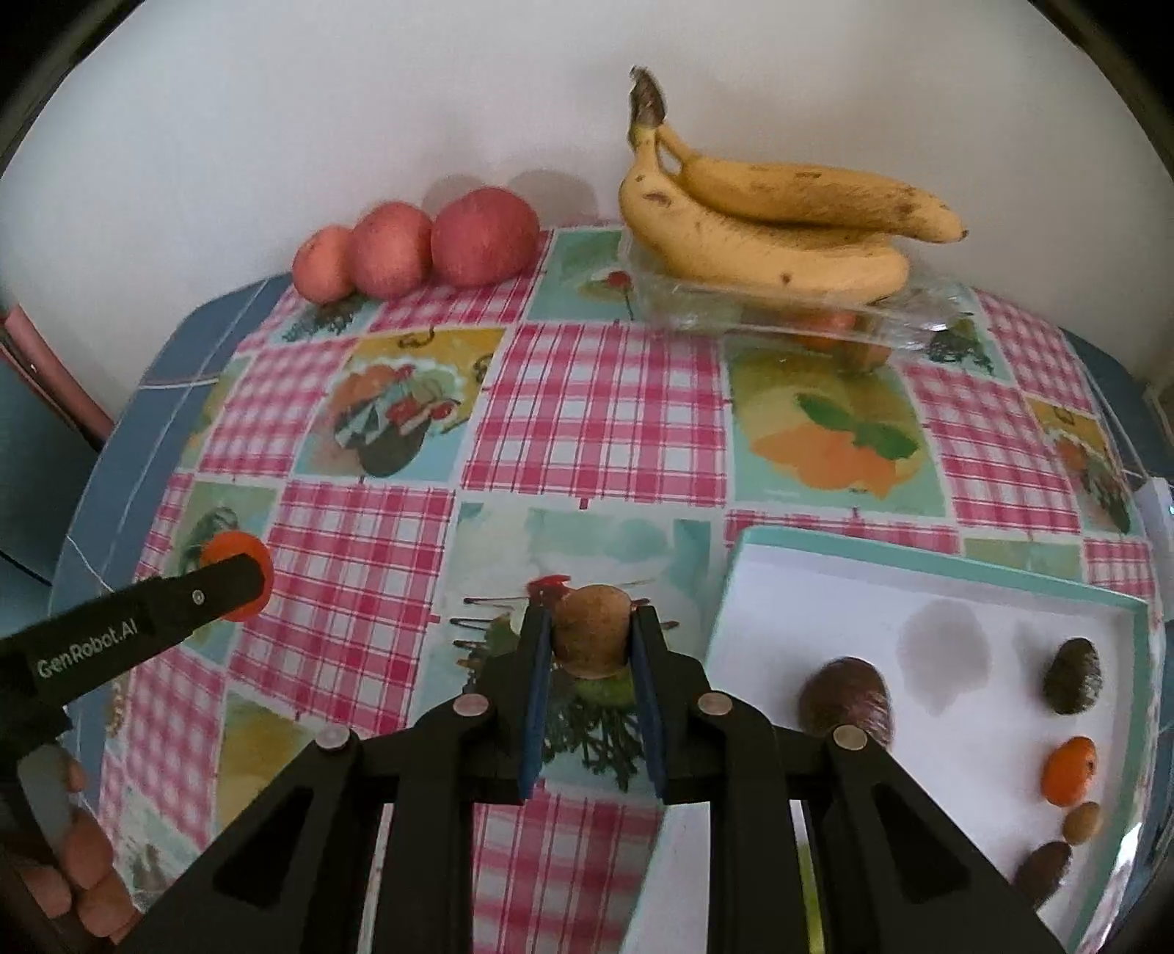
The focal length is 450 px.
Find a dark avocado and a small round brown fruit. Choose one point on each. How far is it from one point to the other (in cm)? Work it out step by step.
Dark avocado: at (845, 693), depth ~ 12.2 cm
Small round brown fruit: at (593, 614), depth ~ 10.9 cm
Difference across the image ~ 9.1 cm
Depth difference = 12.2 - 10.9 = 1.3 cm
Total distance = sqrt(difference across the image**2 + depth difference**2) = sqrt(9.1**2 + 1.3**2) = 9.2 cm
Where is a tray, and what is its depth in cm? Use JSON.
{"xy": [808, 597], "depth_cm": 16.4}
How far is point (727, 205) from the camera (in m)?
0.192
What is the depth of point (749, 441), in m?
0.199
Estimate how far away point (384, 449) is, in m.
0.227
